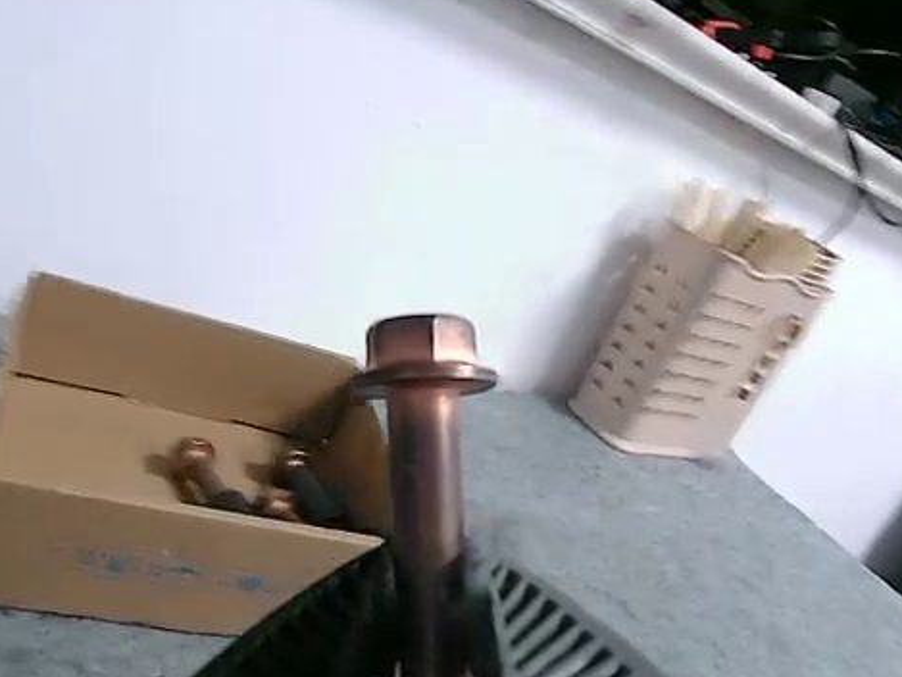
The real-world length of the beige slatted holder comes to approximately eight inches.
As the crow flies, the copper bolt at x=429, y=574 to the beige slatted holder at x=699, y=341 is twenty-one inches.
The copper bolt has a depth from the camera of five inches.
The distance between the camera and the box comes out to eleven inches.
